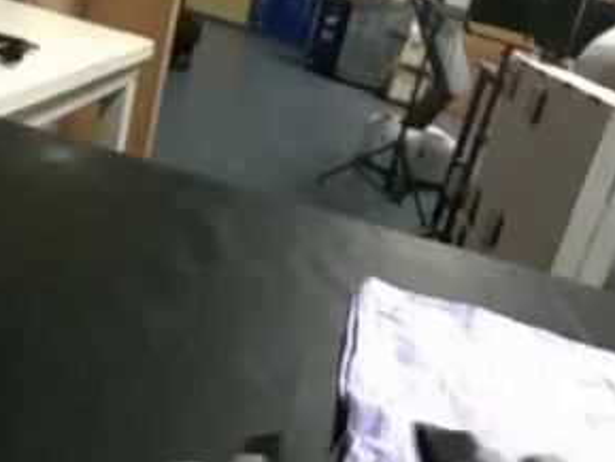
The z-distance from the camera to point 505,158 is 1.7 m.
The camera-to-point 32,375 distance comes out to 0.3 m.
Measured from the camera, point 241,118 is 4.1 m away.
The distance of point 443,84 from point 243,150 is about 1.0 m.
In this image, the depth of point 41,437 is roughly 0.3 m.
